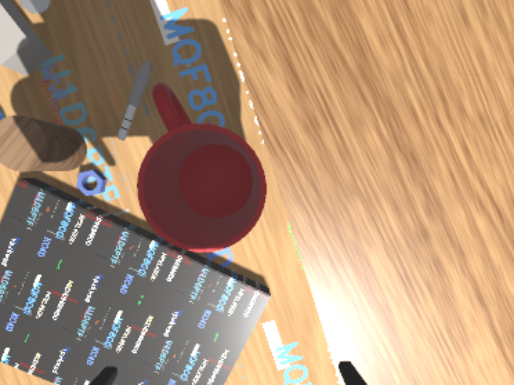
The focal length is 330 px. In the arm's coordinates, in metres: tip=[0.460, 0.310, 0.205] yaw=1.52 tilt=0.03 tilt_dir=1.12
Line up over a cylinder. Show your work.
Cylinder: pixel (36, 145)
Spot straight below the gripper: (233, 268)
Offset right in the image: about -0.127 m
Offset up in the image: about 0.106 m
Image right, in the arm's axes = (cos(yaw), sin(yaw)) = (cos(1.52), sin(1.52)) = (0.051, 0.999)
Image up, in the arm's axes = (-sin(yaw), cos(yaw)) = (-0.999, 0.051)
Move = offset right * image right + offset up * image up = -0.127 * (0.051, 0.999) + 0.106 * (-0.999, 0.051) = (-0.112, -0.121) m
Goal = tip + move = (0.460, 0.310) + (-0.112, -0.121) = (0.348, 0.189) m
Length of the move = sqrt((-0.112)^2 + (-0.121)^2) = 0.165 m
Lined up before the move (within 0.02 m)? 0.165 >= 0.02, so no
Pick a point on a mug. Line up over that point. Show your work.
Mug: pixel (199, 181)
Spot straight below the gripper: (233, 268)
Offset right in the image: about -0.027 m
Offset up in the image: about 0.079 m
Image right, in the arm's axes = (cos(yaw), sin(yaw)) = (cos(1.52), sin(1.52)) = (0.051, 0.999)
Image up, in the arm's axes = (-sin(yaw), cos(yaw)) = (-0.999, 0.051)
Move = offset right * image right + offset up * image up = -0.027 * (0.051, 0.999) + 0.079 * (-0.999, 0.051) = (-0.080, -0.023) m
Goal = tip + move = (0.460, 0.310) + (-0.080, -0.023) = (0.380, 0.287) m
Length of the move = sqrt((-0.080)^2 + (-0.023)^2) = 0.083 m
Lined up before the move (within 0.02 m)? 0.083 >= 0.02, so no
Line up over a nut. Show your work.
Nut: pixel (86, 186)
Spot straight below the gripper: (233, 268)
Offset right in the image: about -0.121 m
Offset up in the image: about 0.075 m
Image right, in the arm's axes = (cos(yaw), sin(yaw)) = (cos(1.52), sin(1.52)) = (0.051, 0.999)
Image up, in the arm's axes = (-sin(yaw), cos(yaw)) = (-0.999, 0.051)
Move = offset right * image right + offset up * image up = -0.121 * (0.051, 0.999) + 0.075 * (-0.999, 0.051) = (-0.081, -0.117) m
Goal = tip + move = (0.460, 0.310) + (-0.081, -0.117) = (0.379, 0.193) m
Length of the move = sqrt((-0.081)^2 + (-0.117)^2) = 0.142 m
Lined up before the move (within 0.02 m)? 0.142 >= 0.02, so no
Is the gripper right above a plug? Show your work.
Plug: pixel (136, 98)
Spot straight below the gripper: (233, 268)
Offset right in the image: about -0.074 m
Offset up in the image: about 0.145 m
Image right, in the arm's axes = (cos(yaw), sin(yaw)) = (cos(1.52), sin(1.52)) = (0.051, 0.999)
Image up, in the arm's axes = (-sin(yaw), cos(yaw)) = (-0.999, 0.051)
Move = offset right * image right + offset up * image up = -0.074 * (0.051, 0.999) + 0.145 * (-0.999, 0.051) = (-0.149, -0.067) m
Goal = tip + move = (0.460, 0.310) + (-0.149, -0.067) = (0.311, 0.243) m
Length of the move = sqrt((-0.149)^2 + (-0.067)^2) = 0.163 m
Lined up (within 0.02 m)? 0.163 >= 0.02, so no
